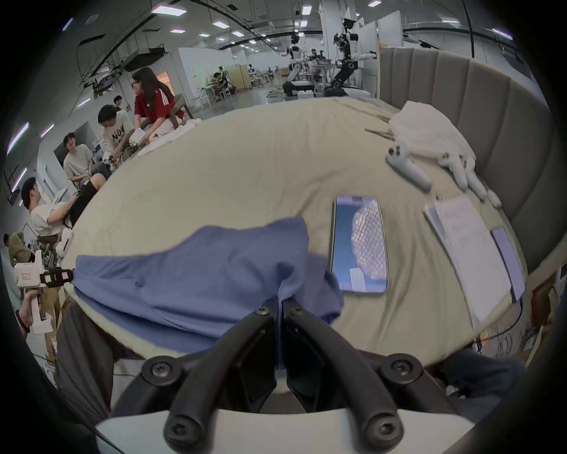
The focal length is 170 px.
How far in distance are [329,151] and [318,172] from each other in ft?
0.313

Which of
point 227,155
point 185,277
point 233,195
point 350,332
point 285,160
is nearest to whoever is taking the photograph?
point 350,332

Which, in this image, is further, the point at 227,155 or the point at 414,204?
the point at 227,155

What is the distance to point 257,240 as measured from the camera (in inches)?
7.69

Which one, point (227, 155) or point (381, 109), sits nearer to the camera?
point (227, 155)

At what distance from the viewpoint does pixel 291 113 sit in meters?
0.591

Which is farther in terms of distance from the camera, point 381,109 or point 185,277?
point 381,109

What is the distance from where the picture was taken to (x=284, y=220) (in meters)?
0.227

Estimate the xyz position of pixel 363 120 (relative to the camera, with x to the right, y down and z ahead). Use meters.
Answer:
(0.284, -0.380, 0.474)

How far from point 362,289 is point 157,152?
1024 mm

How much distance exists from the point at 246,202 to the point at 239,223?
4.7 cm

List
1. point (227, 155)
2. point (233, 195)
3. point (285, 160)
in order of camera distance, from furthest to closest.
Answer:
point (227, 155), point (285, 160), point (233, 195)

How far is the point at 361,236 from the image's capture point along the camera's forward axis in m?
0.208

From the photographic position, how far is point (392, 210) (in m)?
0.229

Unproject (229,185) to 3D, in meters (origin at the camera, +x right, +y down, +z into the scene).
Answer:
(-0.112, -0.086, 0.327)

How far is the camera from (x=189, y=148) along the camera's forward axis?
21.14 inches

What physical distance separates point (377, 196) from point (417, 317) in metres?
0.197

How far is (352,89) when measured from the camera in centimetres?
172.5

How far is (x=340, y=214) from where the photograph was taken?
0.775 feet

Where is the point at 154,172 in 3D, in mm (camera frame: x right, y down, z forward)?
(-482, -205, 483)

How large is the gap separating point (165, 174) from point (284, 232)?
486 mm

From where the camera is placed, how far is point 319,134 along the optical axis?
0.421 meters

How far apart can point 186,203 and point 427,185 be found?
0.491 meters
